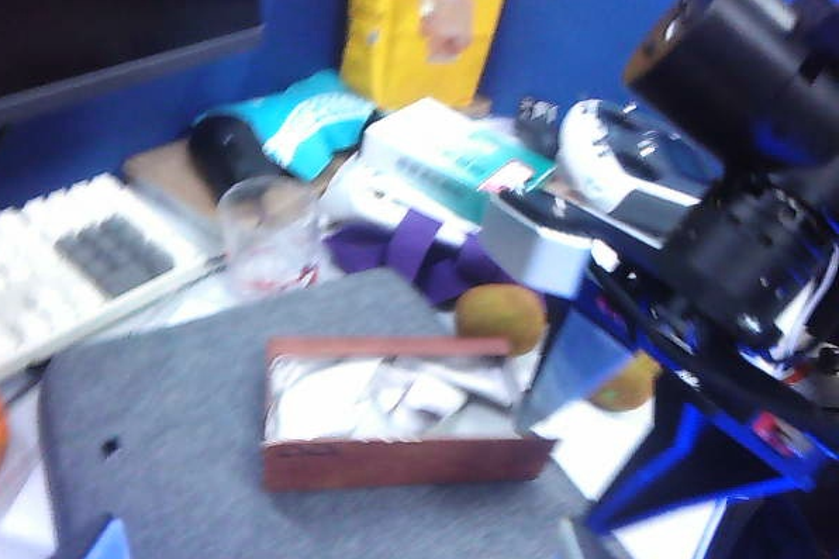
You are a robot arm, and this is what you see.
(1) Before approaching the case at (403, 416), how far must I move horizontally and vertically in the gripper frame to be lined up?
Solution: right: 0.9 cm; down: 19.6 cm
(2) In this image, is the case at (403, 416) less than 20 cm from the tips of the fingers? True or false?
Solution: false
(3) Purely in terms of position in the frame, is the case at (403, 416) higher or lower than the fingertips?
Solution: higher
